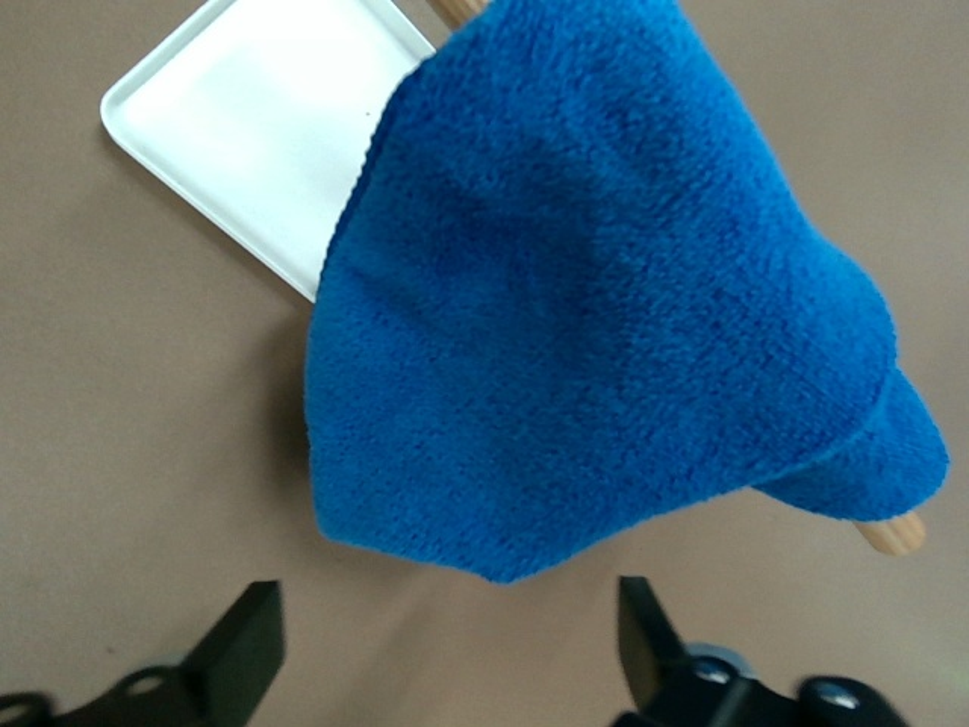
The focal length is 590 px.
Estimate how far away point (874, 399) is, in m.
0.118
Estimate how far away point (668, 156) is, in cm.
10.0
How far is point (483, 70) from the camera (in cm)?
9.7
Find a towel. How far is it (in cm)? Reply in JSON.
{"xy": [586, 326], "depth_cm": 11.8}
